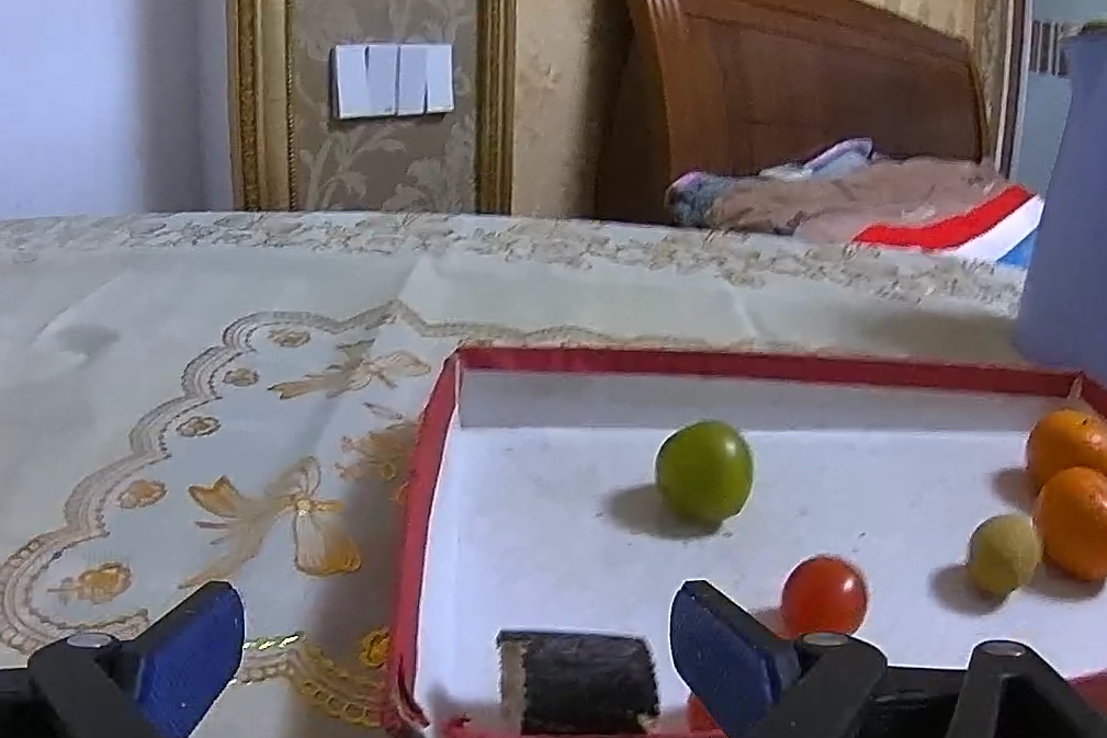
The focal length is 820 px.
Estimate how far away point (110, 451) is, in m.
0.310
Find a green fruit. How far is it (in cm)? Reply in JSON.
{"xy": [703, 469], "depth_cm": 26.4}
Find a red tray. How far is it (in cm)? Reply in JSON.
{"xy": [687, 360], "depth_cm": 32.5}
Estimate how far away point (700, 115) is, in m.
1.228
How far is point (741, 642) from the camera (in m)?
0.109
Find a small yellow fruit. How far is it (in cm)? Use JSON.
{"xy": [1002, 554], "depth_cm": 22.1}
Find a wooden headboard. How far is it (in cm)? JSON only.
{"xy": [786, 75], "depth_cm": 139.5}
